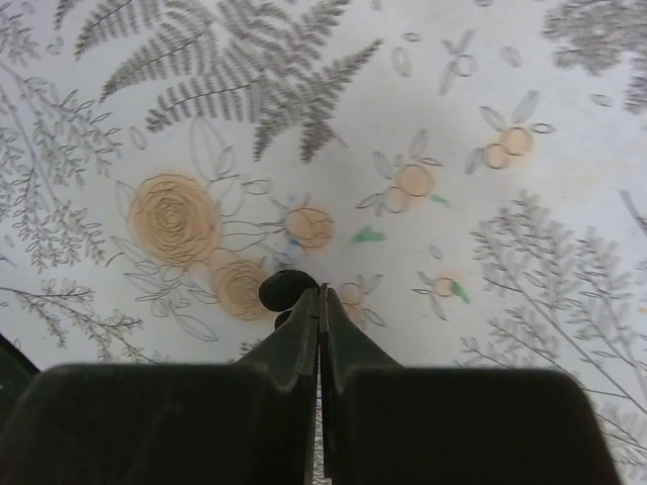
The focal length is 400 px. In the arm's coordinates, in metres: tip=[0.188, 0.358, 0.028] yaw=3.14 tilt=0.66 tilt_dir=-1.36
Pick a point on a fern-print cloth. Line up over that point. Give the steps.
Fern-print cloth: pixel (437, 157)
Going straight down, the gripper lands at: (326, 286)
Offset right in the image ≈ 0.041 m
Offset up in the image ≈ 0.051 m
Image right, in the arm's axes = (cos(yaw), sin(yaw)) = (cos(3.14), sin(3.14)) = (-1.000, 0.002)
Image up, in the arm's axes = (-sin(yaw), cos(yaw)) = (-0.002, -1.000)
Move = offset right × image right + offset up × image up = 0.041 × (-1.000, 0.002) + 0.051 × (-0.002, -1.000) = (-0.041, -0.051) m
New position = tip + move = (0.188, 0.358) + (-0.041, -0.051) = (0.147, 0.307) m
Distance to move = √((-0.041)² + (-0.051)²) = 0.065 m
Lined up before the move (within 0.02 m)? 0.065 ≥ 0.02, so no
